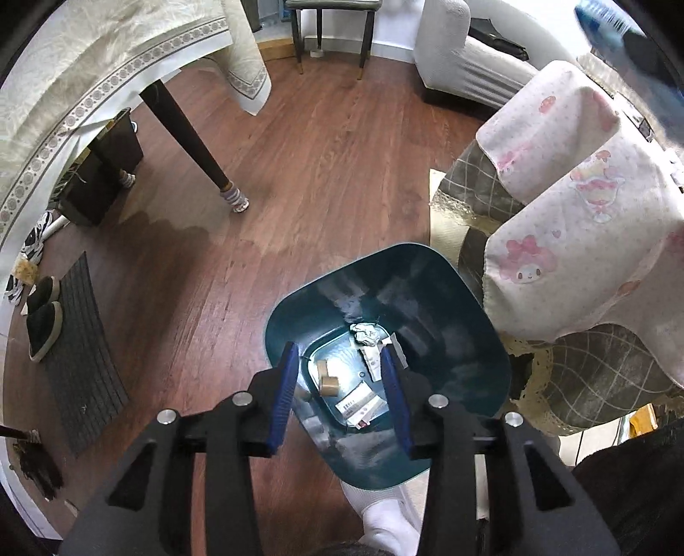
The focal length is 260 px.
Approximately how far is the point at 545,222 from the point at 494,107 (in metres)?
1.036

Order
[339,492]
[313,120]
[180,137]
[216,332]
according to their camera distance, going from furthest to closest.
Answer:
[313,120]
[216,332]
[339,492]
[180,137]

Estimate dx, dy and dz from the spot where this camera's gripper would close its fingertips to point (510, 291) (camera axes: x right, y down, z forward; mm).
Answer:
(174, -27, 96)

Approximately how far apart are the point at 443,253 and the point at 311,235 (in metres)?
0.324

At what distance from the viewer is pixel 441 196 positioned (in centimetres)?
40.6

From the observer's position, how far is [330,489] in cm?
40.9

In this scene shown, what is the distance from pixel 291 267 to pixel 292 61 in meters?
1.281

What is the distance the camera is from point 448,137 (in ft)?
2.633

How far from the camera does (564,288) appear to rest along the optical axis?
16.8 cm

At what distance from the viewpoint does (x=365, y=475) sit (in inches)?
8.77

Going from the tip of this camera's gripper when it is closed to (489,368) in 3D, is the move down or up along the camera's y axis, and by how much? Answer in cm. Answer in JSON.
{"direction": "down", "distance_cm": 6.8}

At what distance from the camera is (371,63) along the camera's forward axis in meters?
1.058

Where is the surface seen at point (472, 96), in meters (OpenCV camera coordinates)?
(0.547, -0.769, 0.775)

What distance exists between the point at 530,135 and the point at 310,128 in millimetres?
747

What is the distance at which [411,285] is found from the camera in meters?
0.356

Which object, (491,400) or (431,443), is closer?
(431,443)

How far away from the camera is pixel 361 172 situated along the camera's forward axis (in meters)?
0.699

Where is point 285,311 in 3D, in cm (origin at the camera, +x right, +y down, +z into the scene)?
(-5.8, 3.0, 27.5)

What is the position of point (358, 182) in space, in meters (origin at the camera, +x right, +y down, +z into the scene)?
(0.051, -0.276, 0.682)

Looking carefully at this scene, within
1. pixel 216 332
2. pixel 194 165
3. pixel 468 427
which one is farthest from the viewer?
pixel 194 165

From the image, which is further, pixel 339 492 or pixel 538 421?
pixel 339 492

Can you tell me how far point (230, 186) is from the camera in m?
0.552

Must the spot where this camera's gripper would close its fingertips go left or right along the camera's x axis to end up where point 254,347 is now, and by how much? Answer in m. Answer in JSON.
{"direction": "left", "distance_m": 0.176}

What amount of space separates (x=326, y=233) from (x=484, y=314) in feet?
1.430

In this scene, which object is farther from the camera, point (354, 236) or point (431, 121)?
point (431, 121)

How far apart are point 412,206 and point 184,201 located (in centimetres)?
64.8

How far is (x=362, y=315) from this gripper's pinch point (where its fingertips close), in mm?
376
